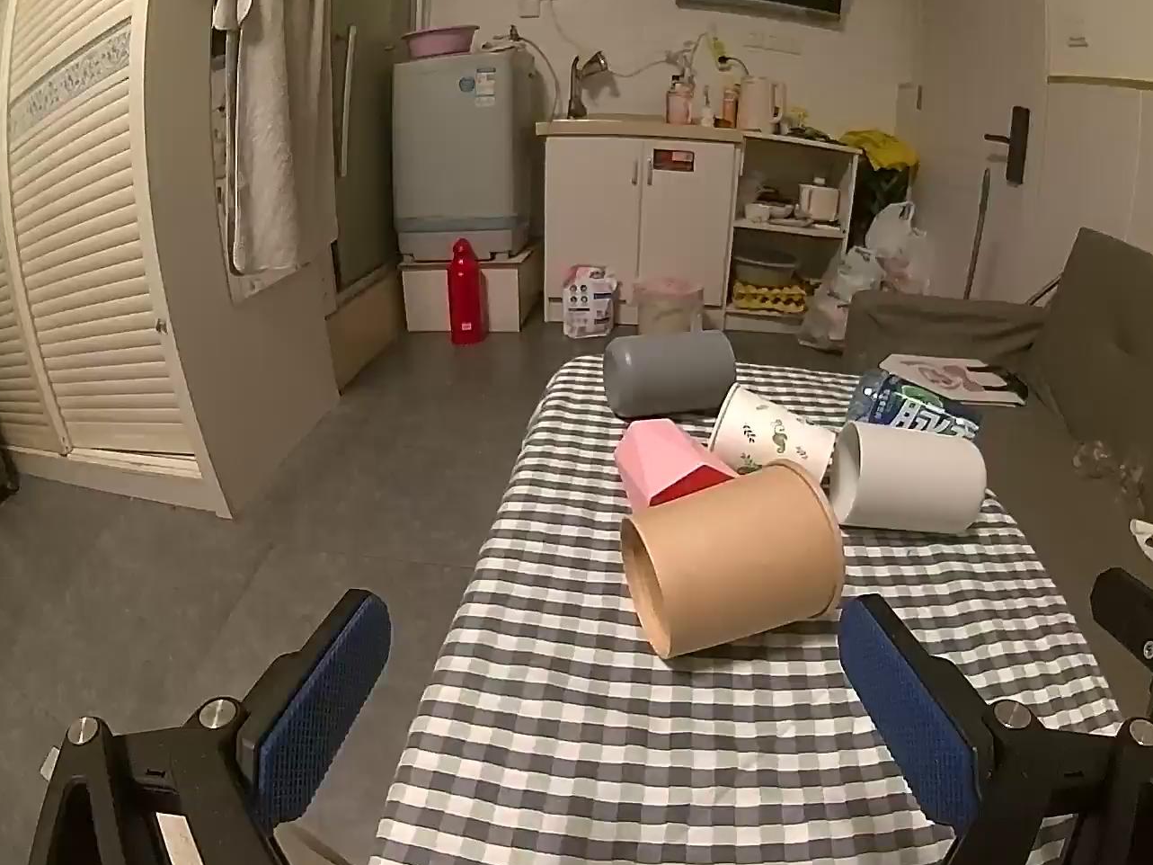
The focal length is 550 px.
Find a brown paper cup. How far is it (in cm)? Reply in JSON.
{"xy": [745, 557], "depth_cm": 23.2}
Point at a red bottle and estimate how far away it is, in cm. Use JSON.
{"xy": [465, 277], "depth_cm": 185.4}
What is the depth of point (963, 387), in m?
1.04
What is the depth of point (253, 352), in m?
1.11
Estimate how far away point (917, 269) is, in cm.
183.4
